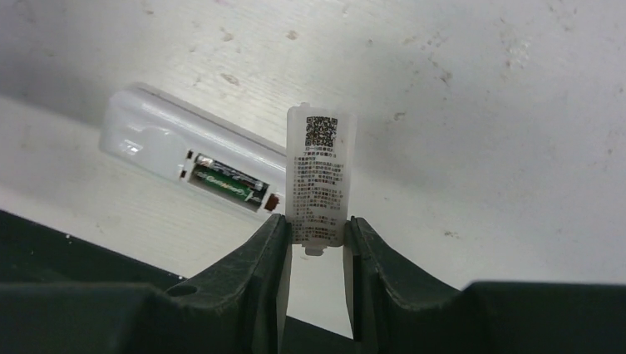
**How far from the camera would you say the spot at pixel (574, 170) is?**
~0.219 m.

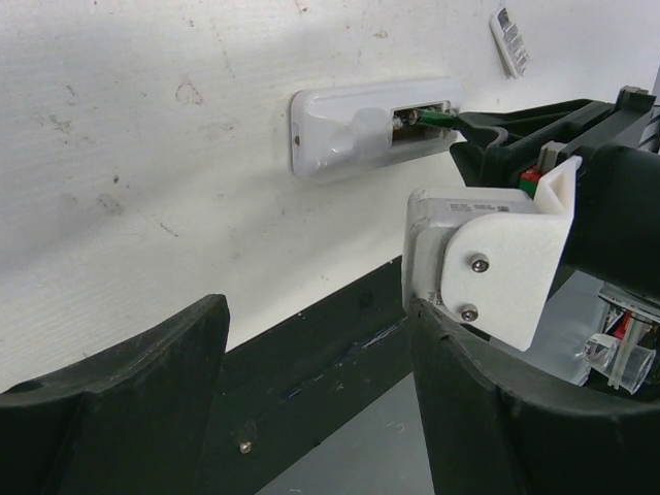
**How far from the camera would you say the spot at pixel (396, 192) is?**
~0.316 m.

